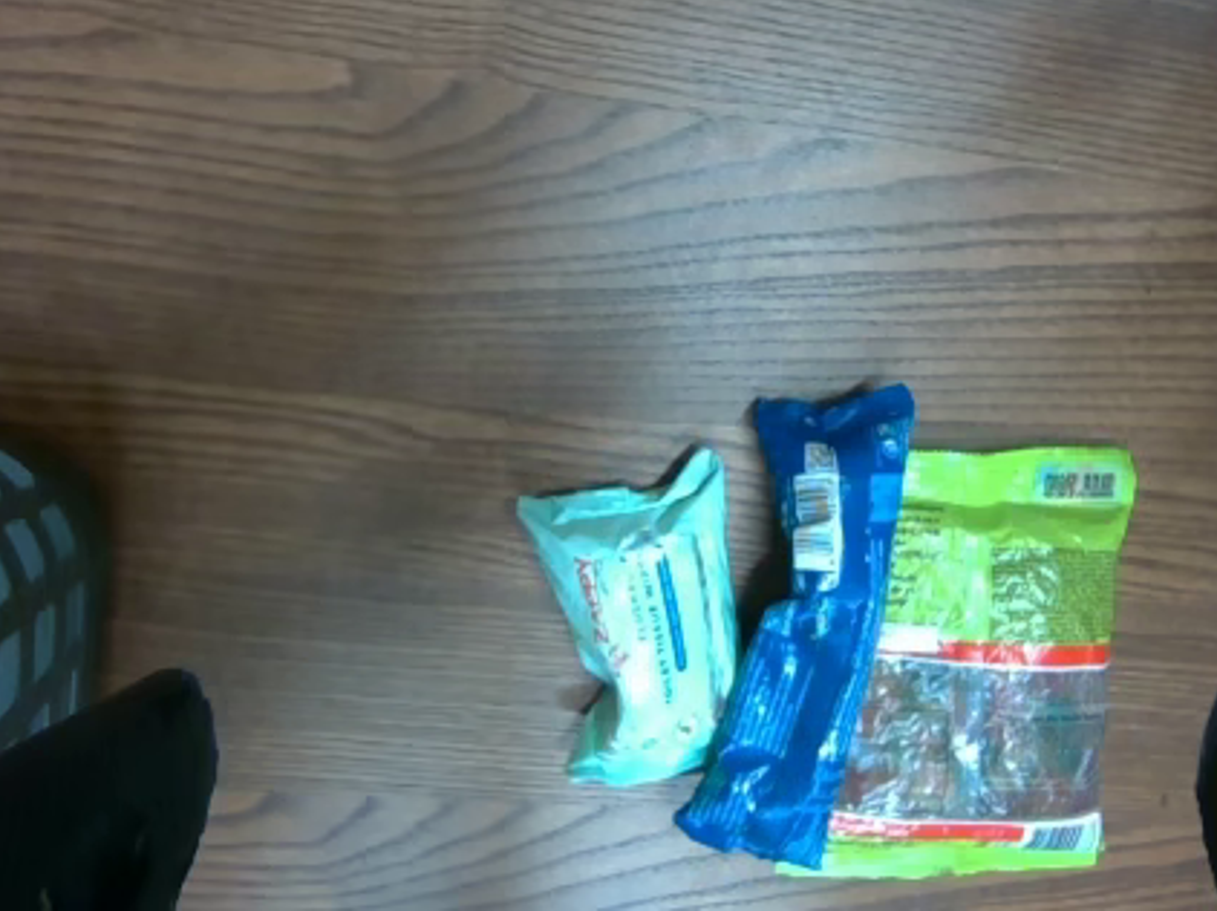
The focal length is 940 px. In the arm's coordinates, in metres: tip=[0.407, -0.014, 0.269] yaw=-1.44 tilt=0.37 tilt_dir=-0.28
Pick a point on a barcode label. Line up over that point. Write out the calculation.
Barcode label: pixel (1071, 482)
Going straight down, the gripper lands at: (580, 401)
Gap right in the picture ~ 0.203 m
Gap up in the picture ~ -0.034 m
Picture right, in the arm's axes = (cos(yaw), sin(yaw)) = (cos(-1.44), sin(-1.44)) = (0.130, -0.991)
Picture up, in the arm's axes = (-sin(yaw), cos(yaw)) = (0.991, 0.130)
Move = gap right * picture right + gap up * picture up = 0.203 * (0.130, -0.991) + (-0.034) * (0.991, 0.130) = (-0.007, -0.206) m
Target = tip + move = (0.407, -0.014) + (-0.007, -0.206) = (0.400, -0.220) m
Length of the move = sqrt((-0.007)**2 + (-0.206)**2) = 0.206 m
Lined up before the move (within 0.02 m)? 0.206 >= 0.02, so no
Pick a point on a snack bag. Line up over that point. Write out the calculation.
Snack bag: pixel (627, 540)
Going straight down, the gripper lands at: (580, 401)
Gap right in the picture ~ 0.016 m
Gap up in the picture ~ -0.047 m
Picture right, in the arm's axes = (cos(yaw), sin(yaw)) = (cos(-1.44), sin(-1.44)) = (0.130, -0.991)
Picture up, in the arm's axes = (-sin(yaw), cos(yaw)) = (0.991, 0.130)
Move = gap right * picture right + gap up * picture up = 0.016 * (0.130, -0.991) + (-0.047) * (0.991, 0.130) = (-0.044, -0.022) m
Target = tip + move = (0.407, -0.014) + (-0.044, -0.022) = (0.363, -0.036) m
Length of the move = sqrt((-0.044)**2 + (-0.022)**2) = 0.049 m
Lined up before the move (within 0.02 m)? 0.049 >= 0.02, so no
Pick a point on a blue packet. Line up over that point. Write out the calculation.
Blue packet: pixel (757, 811)
Going straight down, the gripper lands at: (580, 401)
Gap right in the picture ~ 0.065 m
Gap up in the picture ~ -0.154 m
Picture right, in the arm's axes = (cos(yaw), sin(yaw)) = (cos(-1.44), sin(-1.44)) = (0.130, -0.991)
Picture up, in the arm's axes = (-sin(yaw), cos(yaw)) = (0.991, 0.130)
Move = gap right * picture right + gap up * picture up = 0.065 * (0.130, -0.991) + (-0.154) * (0.991, 0.130) = (-0.144, -0.084) m
Target = tip + move = (0.407, -0.014) + (-0.144, -0.084) = (0.263, -0.098) m
Length of the move = sqrt((-0.144)**2 + (-0.084)**2) = 0.167 m
Lined up before the move (within 0.02 m)? 0.167 >= 0.02, so no
